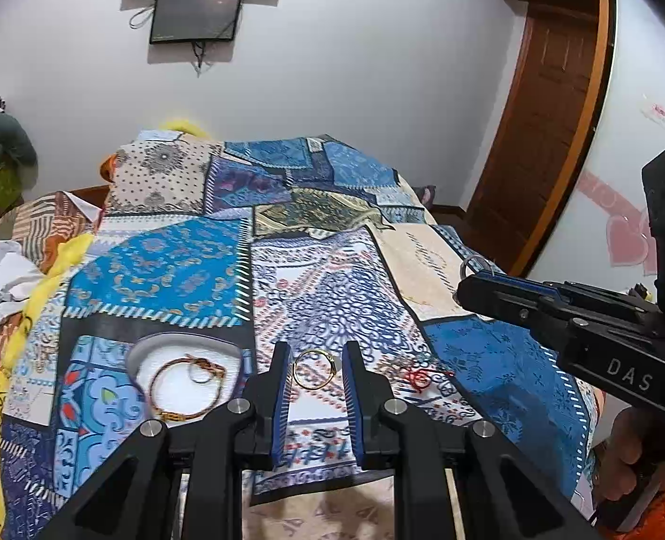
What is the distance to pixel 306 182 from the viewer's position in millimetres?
706

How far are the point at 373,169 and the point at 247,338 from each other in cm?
68.0

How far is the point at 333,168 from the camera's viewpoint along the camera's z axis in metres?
0.771

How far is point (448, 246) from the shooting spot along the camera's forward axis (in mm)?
468

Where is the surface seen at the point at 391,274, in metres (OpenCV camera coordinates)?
(0.070, 0.004, 0.338)

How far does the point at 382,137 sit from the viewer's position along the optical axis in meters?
1.633

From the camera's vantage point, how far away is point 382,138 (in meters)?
1.638

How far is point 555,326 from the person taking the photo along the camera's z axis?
89mm

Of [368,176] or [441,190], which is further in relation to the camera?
[441,190]

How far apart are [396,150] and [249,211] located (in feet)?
4.941

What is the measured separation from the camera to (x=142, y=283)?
0.269 metres

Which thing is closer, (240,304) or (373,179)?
(240,304)

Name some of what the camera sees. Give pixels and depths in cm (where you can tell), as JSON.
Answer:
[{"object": "braided orange-brown bracelet", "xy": [185, 390]}, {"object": "patchwork bedspread", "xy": [165, 275], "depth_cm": 29.5}, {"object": "thin gold ring", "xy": [314, 370]}]

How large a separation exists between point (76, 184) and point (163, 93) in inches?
26.59

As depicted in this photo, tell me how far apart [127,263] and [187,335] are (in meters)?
0.146

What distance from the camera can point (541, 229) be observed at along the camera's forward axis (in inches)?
41.53

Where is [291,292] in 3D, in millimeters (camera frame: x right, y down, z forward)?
(-46, 25, 326)

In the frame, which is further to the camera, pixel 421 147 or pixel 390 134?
pixel 421 147
